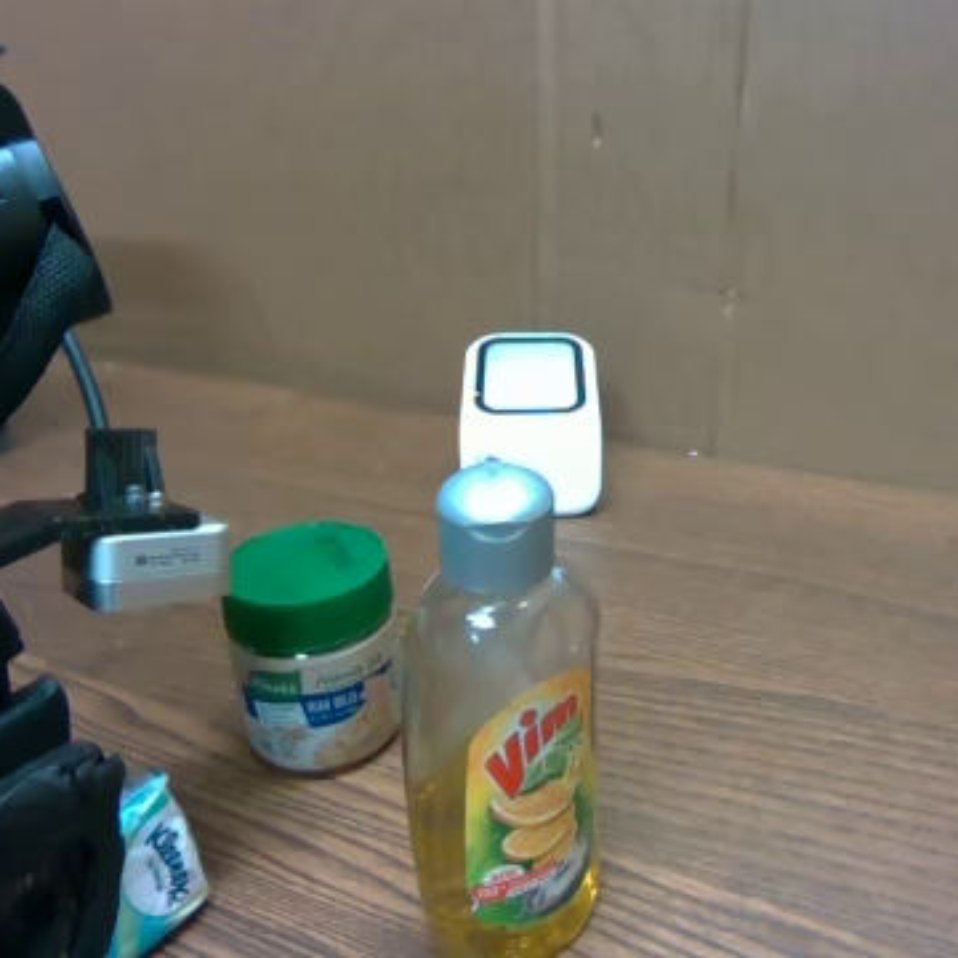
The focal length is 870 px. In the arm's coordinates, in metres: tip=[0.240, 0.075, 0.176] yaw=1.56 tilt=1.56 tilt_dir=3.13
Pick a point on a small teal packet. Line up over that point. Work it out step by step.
Small teal packet: at (160, 895)
Spot straight below the gripper: below the image
Gap right in the image ≈ -0.134 m
Gap up in the image ≈ 0.120 m
Image right, in the arm's axes = (cos(yaw), sin(yaw)) = (cos(1.56), sin(1.56)) = (0.011, 1.000)
Image up, in the arm's axes = (-sin(yaw), cos(yaw)) = (-1.000, 0.011)
Move = gap right × image right + gap up × image up = -0.134 × (0.011, 1.000) + 0.120 × (-1.000, 0.011) = (-0.121, -0.133) m
Target = tip + move = (0.240, 0.075) + (-0.121, -0.133) = (0.119, -0.058) m
Length of the move = √((-0.121)² + (-0.133)²) = 0.180 m
Already lined up (within 0.02 m)? 0.180 ≥ 0.02, so no
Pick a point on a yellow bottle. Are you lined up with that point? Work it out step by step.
Yellow bottle: at (498, 653)
Spot straight below the gripper: below the image
Gap right in the image ≈ -0.022 m
Gap up in the image ≈ 0.115 m
Image right, in the arm's axes = (cos(yaw), sin(yaw)) = (cos(1.56), sin(1.56)) = (0.011, 1.000)
Image up, in the arm's axes = (-sin(yaw), cos(yaw)) = (-1.000, 0.011)
Move = gap right × image right + gap up × image up = -0.022 × (0.011, 1.000) + 0.115 × (-1.000, 0.011) = (-0.115, -0.021) m
Target = tip + move = (0.240, 0.075) + (-0.115, -0.021) = (0.125, 0.054) m
Length of the move = √((-0.115)² + (-0.021)²) = 0.117 m
Lined up (within 0.02 m)? 0.117 ≥ 0.02, so no
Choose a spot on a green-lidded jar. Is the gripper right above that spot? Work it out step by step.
Green-lidded jar: at (310, 602)
Spot straight below the gripper: below the image
Gap right in the image ≈ -0.100 m
Gap up in the image ≈ 0.195 m
Image right, in the arm's axes = (cos(yaw), sin(yaw)) = (cos(1.56), sin(1.56)) = (0.011, 1.000)
Image up, in the arm's axes = (-sin(yaw), cos(yaw)) = (-1.000, 0.011)
Move = gap right × image right + gap up × image up = -0.100 × (0.011, 1.000) + 0.195 × (-1.000, 0.011) = (-0.196, -0.098) m
Target = tip + move = (0.240, 0.075) + (-0.196, -0.098) = (0.044, -0.023) m
Length of the move = √((-0.196)² + (-0.098)²) = 0.219 m
Lined up (within 0.02 m)? 0.219 ≥ 0.02, so no
